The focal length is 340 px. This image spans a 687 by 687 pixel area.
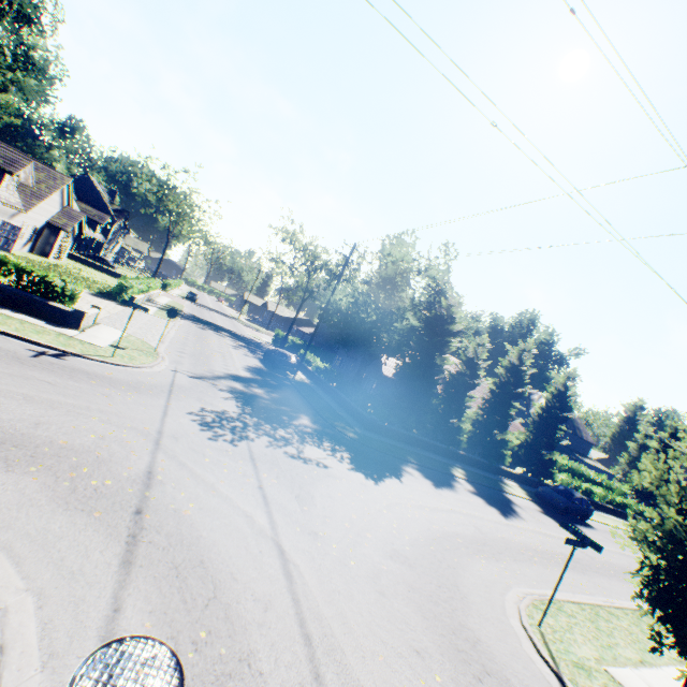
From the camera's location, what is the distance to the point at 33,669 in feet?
11.4

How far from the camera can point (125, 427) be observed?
883 cm

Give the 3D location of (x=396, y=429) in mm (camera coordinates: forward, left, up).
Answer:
(22156, -3427, -5574)

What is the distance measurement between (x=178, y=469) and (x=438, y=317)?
18903mm

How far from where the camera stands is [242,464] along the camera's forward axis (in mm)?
9758

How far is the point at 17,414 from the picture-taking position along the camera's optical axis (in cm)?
738

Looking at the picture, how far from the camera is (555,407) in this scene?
29672mm

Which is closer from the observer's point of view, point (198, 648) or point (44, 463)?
point (198, 648)

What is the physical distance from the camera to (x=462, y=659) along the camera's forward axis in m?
6.21

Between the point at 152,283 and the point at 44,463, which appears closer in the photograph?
the point at 44,463

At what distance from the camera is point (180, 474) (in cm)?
789

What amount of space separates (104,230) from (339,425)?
5230 cm

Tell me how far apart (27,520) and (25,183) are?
3225cm

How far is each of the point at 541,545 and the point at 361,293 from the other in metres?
19.9

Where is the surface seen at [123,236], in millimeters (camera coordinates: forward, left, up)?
(59688, 38144, 18559)

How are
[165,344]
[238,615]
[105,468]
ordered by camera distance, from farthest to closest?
[165,344] → [105,468] → [238,615]

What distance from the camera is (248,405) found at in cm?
1555

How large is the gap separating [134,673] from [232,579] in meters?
1.93

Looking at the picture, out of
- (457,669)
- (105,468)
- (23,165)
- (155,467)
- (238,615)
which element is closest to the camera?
(238,615)

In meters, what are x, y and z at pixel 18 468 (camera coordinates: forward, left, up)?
(5.93, 5.61, -2.16)

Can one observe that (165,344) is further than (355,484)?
Yes

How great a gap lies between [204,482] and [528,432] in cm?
3050

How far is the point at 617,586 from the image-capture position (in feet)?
46.1
